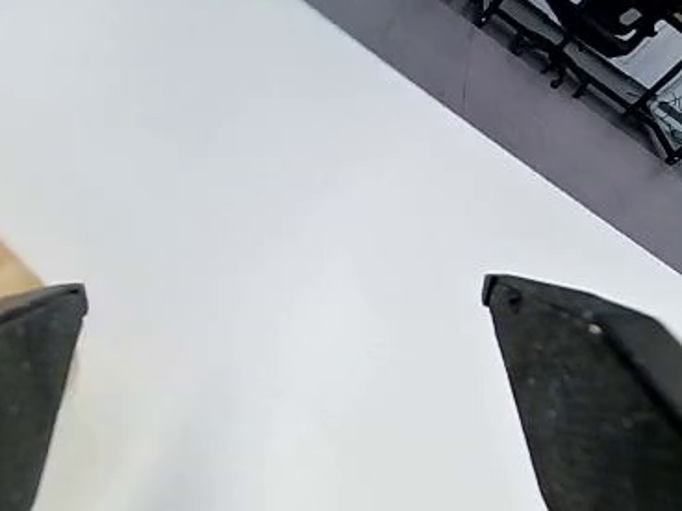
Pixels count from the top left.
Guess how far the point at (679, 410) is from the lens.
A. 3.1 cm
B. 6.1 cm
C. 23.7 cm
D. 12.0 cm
B
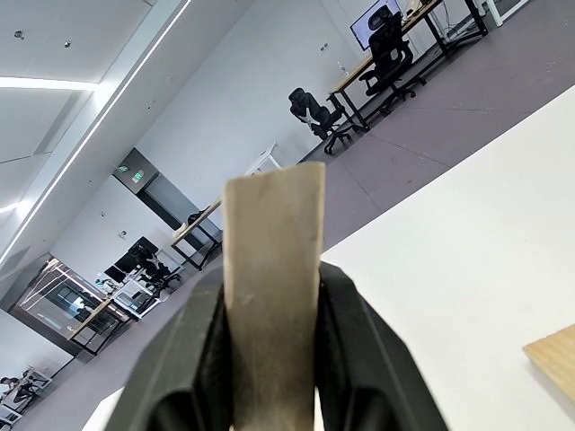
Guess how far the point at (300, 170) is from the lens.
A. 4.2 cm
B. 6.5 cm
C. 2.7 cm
B
